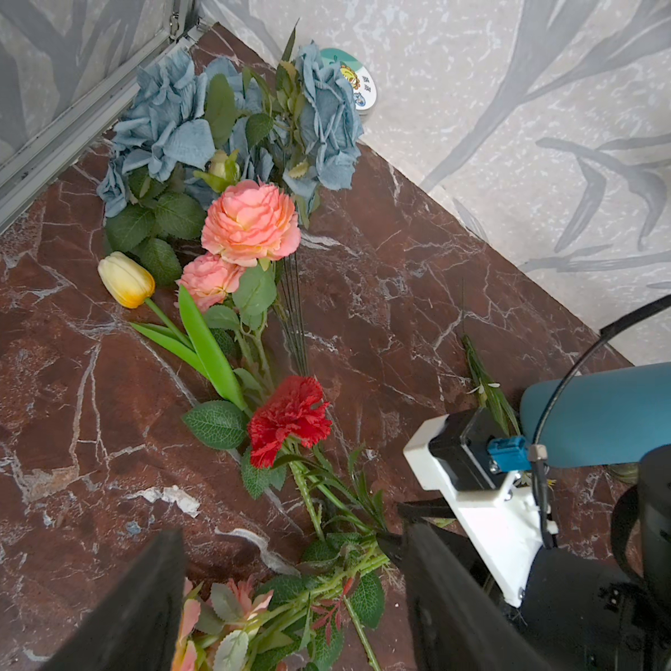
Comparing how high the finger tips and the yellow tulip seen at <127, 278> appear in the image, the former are lower.
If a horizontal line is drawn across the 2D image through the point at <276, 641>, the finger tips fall above it.
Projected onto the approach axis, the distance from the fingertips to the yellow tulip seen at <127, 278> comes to 8.8in.
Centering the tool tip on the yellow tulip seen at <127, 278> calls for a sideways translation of 5.2in to the left.
